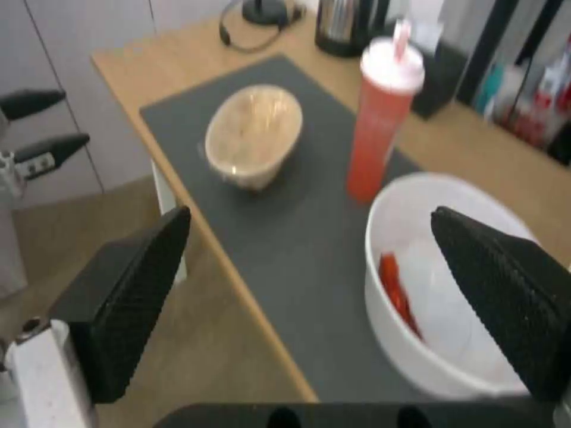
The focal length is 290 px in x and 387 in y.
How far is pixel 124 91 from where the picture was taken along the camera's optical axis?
2.109 feet

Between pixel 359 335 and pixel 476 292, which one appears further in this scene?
pixel 359 335

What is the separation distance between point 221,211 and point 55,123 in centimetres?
118.5

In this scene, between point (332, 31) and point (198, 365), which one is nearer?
point (332, 31)

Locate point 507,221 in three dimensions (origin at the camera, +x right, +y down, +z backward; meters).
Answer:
(0.308, 0.009, -0.400)

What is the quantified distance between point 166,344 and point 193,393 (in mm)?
190

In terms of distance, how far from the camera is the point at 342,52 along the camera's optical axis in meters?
0.803

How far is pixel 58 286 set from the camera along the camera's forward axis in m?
1.195

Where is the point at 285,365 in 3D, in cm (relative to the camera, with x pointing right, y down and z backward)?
(-0.2, 14.6, -36.8)

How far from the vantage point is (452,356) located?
0.379 meters

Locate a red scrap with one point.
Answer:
(397,294)

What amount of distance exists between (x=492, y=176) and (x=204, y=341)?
1052 millimetres

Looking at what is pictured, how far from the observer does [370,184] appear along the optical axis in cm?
49.5

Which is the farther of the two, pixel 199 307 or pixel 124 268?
pixel 199 307

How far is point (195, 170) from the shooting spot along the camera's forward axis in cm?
53.0

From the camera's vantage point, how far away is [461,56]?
663 mm

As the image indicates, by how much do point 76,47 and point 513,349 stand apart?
1453 millimetres

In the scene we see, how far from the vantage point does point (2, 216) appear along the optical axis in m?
1.248
